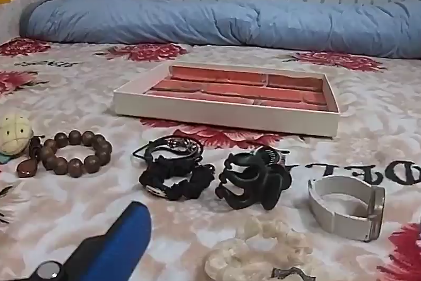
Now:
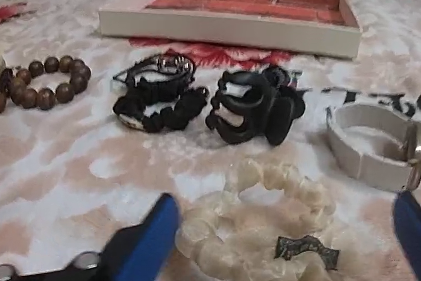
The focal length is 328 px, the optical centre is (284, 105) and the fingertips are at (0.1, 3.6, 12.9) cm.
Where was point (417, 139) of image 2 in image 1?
[375, 201]
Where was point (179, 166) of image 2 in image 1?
[199, 224]
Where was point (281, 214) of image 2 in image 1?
[275, 257]
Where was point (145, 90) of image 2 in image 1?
[164, 166]
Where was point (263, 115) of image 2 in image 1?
[259, 187]
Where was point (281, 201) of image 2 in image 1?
[275, 248]
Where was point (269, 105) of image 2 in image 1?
[264, 180]
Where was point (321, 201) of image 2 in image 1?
[302, 244]
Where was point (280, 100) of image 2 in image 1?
[272, 175]
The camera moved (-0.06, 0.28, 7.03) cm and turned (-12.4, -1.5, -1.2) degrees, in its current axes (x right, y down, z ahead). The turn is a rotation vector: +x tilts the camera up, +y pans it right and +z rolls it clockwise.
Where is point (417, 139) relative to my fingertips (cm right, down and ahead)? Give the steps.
Same point in image 1: (375, 201)
Lens distortion: large, but it has little effect on this depth
Corrected for the turn = (375, 201) rotated by (12.4, 1.5, 1.2) degrees = (379, 130)
Disparity in x = 379 - 417 = -38 px
Pixels from centre = 379 - 284 = 95 px
Depth = (focal length * move right - pixels from centre * move ahead) / disparity = (328 * (-0.06) - 95 * 7.03) / (-38) = (-19.68 - 667.85) / (-38) = -687.53 / (-38) = 18.1 cm
Right of the camera: about 7.8 cm
Down from the camera: about 2.1 cm
From the fingertips = (right, down, depth) - fingertips = (7.8, 2.1, 18.1) - (0.1, 3.6, 12.9) = (7.7, -1.5, 5.2) cm
Between the fingers? no
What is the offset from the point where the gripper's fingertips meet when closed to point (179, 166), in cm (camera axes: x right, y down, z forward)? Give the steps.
Same point in image 1: (199, 224)
Lens distortion: too large to triangulate
Estimated depth: about 17.9 cm
Right of the camera: about -6.0 cm
Down from the camera: about 3.5 cm
From the fingertips = (right, down, depth) - fingertips = (-6.0, 3.5, 17.9) - (0.1, 3.6, 12.9) = (-6.1, -0.1, 5.0) cm
Between the fingers? no
